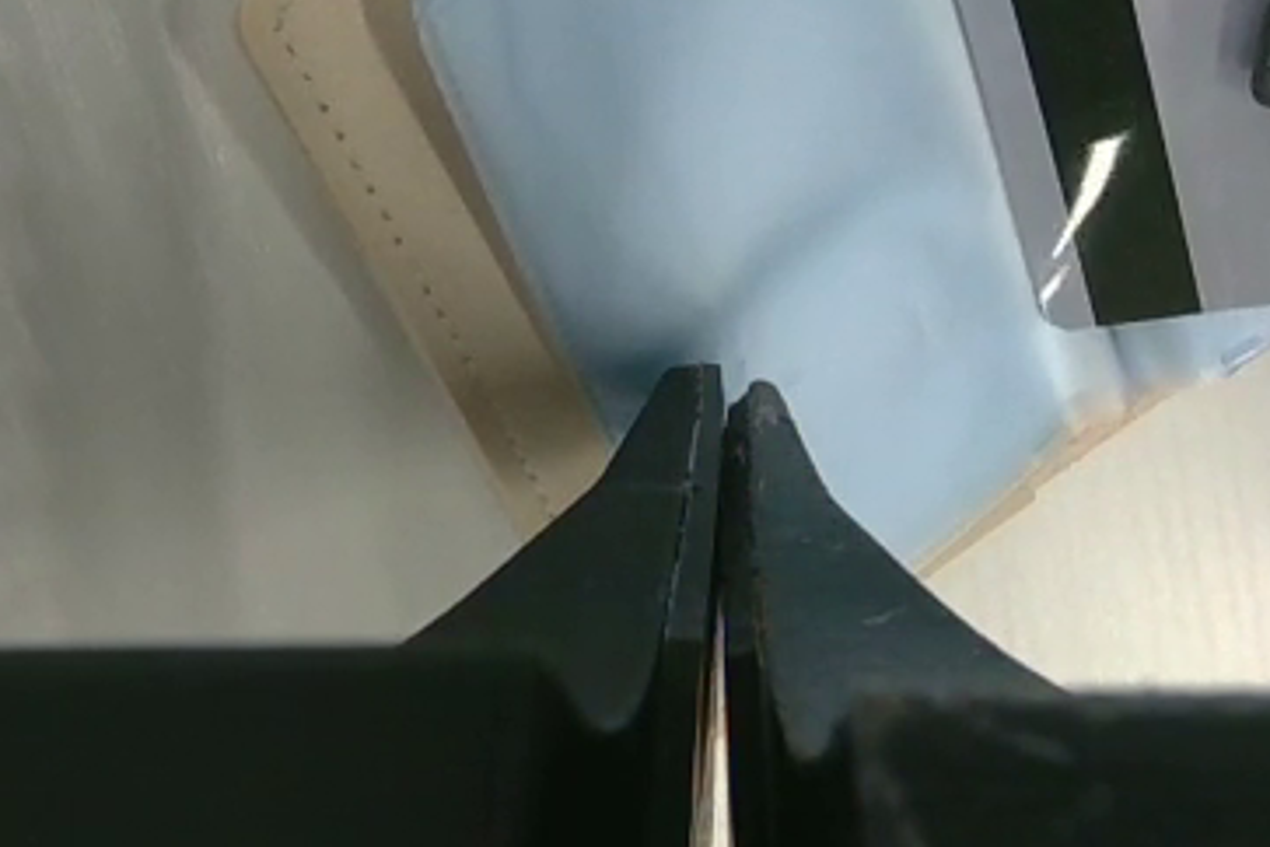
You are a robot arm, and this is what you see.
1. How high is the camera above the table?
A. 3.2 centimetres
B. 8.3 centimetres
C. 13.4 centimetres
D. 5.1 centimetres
C. 13.4 centimetres
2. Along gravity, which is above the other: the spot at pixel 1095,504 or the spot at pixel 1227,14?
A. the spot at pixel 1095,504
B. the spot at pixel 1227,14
B. the spot at pixel 1227,14
